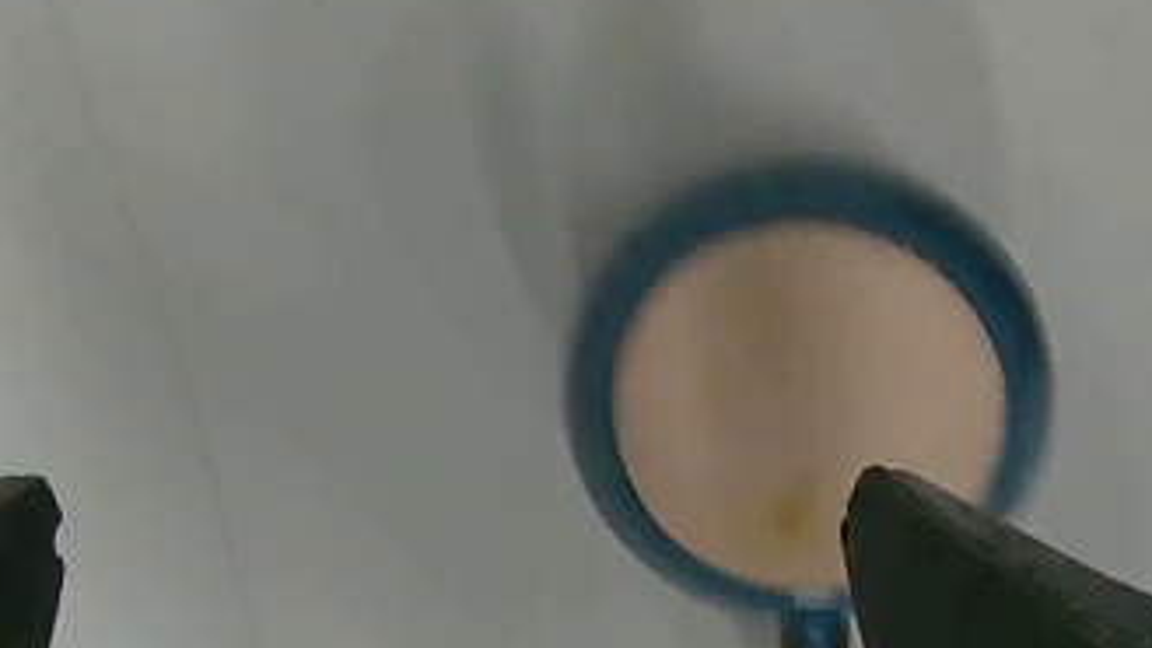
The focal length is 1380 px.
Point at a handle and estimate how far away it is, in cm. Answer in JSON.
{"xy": [814, 632], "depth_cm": 24.8}
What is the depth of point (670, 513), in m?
0.231
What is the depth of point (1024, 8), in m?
0.266
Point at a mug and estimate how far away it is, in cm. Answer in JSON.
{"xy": [807, 327], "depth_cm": 22.1}
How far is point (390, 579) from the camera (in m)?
0.310
